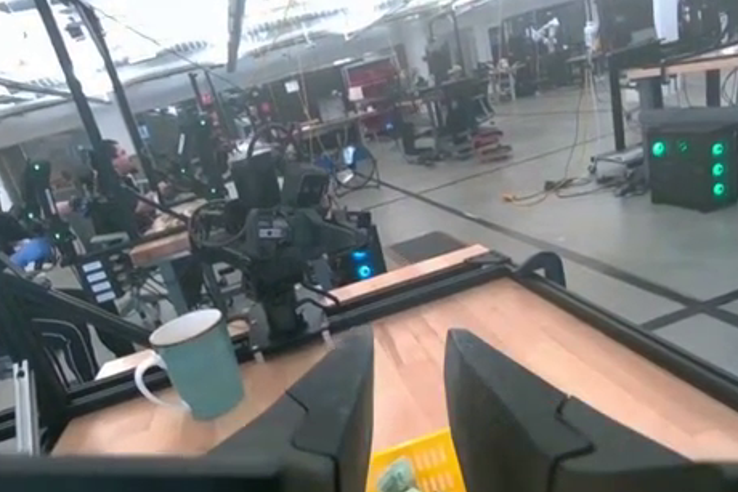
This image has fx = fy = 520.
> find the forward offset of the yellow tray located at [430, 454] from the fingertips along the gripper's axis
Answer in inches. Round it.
10 in
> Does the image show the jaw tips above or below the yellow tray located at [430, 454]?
above
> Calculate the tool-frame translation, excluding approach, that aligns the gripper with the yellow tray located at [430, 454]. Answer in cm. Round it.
right: 5 cm / down: 24 cm
